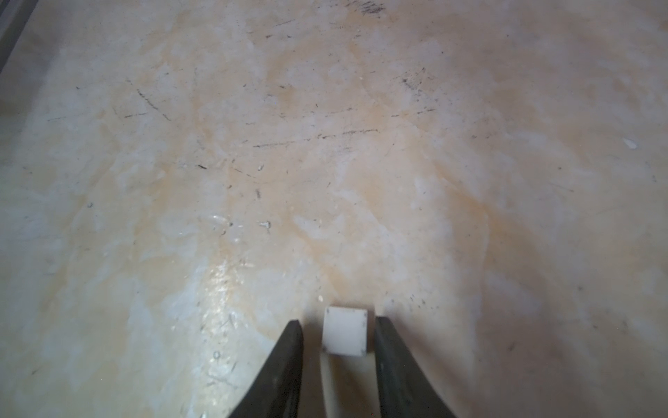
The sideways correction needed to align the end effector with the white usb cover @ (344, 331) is 0.3 cm to the right.
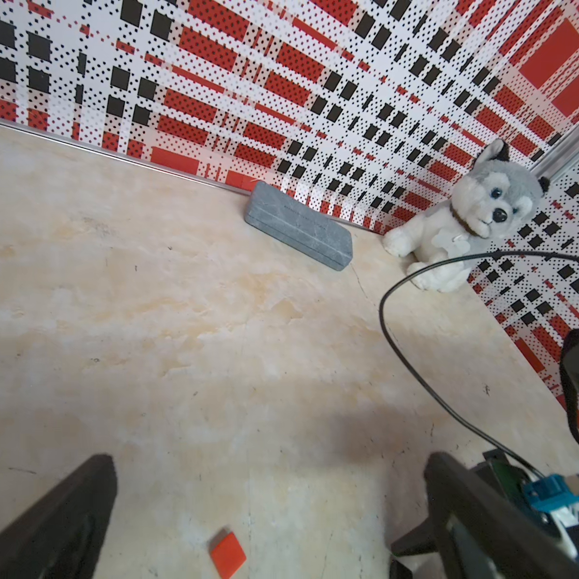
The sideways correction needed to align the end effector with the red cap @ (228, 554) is 2.5 cm to the left.
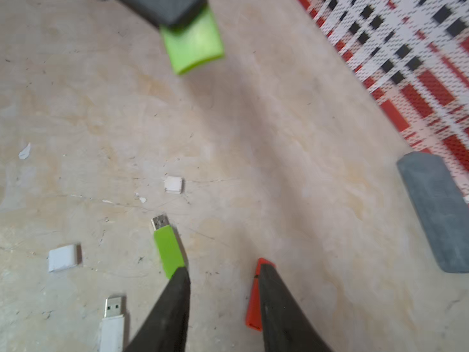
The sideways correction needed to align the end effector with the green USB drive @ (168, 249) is 5.2 cm to the left.
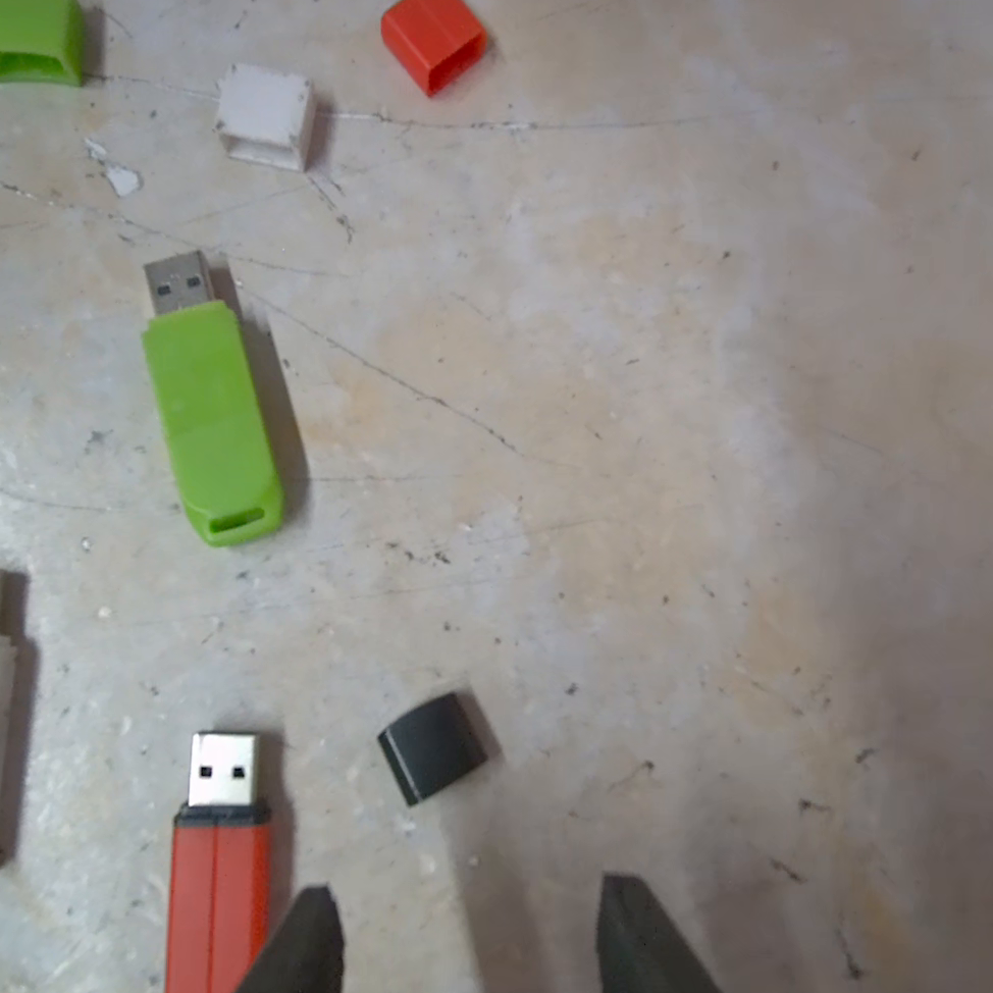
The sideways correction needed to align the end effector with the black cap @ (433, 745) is 0.7 cm to the left.
